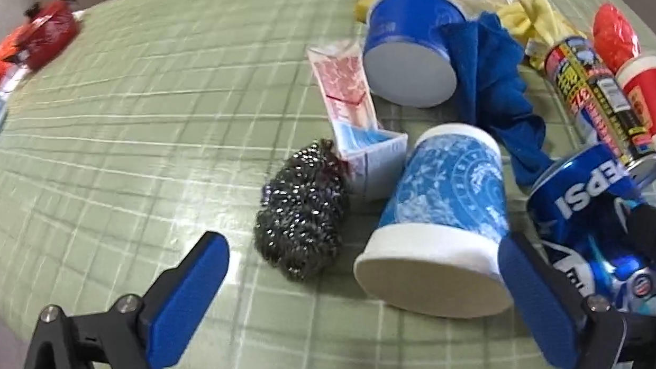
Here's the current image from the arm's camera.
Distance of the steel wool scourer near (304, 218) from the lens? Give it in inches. 5.8
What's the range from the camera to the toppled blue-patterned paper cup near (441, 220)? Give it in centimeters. 11.8
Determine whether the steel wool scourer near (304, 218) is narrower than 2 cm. no
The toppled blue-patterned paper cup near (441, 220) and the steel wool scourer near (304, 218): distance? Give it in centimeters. 6.3
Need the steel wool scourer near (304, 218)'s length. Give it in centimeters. 7.6
